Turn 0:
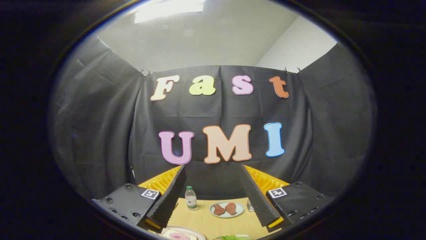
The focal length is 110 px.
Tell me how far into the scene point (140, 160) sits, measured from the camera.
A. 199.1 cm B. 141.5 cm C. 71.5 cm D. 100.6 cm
C.
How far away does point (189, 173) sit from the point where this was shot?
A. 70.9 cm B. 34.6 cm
A.
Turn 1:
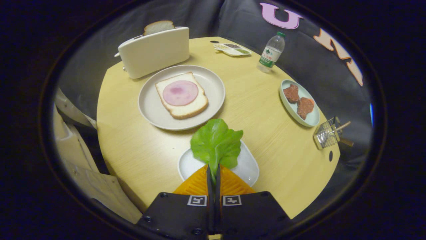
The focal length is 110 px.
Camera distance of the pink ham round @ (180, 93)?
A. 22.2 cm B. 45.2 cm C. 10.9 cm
A.
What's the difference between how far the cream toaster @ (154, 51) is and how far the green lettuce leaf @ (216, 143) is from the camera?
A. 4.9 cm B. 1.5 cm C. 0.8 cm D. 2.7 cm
A.
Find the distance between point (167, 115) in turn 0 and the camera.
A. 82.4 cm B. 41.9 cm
A.
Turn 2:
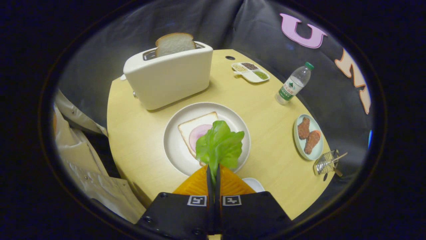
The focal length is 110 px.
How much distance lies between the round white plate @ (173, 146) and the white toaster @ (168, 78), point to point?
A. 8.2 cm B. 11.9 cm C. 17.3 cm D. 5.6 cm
C.
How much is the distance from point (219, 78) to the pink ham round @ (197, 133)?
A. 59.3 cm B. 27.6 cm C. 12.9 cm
B.
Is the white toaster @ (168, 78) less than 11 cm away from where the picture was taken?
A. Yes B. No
B.
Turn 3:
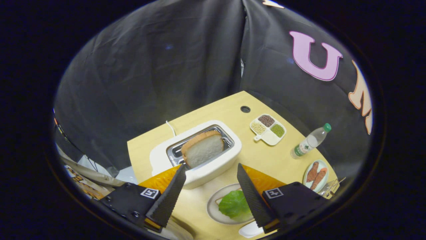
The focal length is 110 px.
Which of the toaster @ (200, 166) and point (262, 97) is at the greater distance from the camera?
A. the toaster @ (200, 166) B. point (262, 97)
B.
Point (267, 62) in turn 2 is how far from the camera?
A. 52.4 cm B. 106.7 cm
A.
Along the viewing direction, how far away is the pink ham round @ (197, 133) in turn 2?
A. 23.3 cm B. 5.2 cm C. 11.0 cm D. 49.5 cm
A.
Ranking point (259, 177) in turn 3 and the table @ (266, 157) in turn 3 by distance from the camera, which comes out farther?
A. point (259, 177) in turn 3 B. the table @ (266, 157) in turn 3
B.
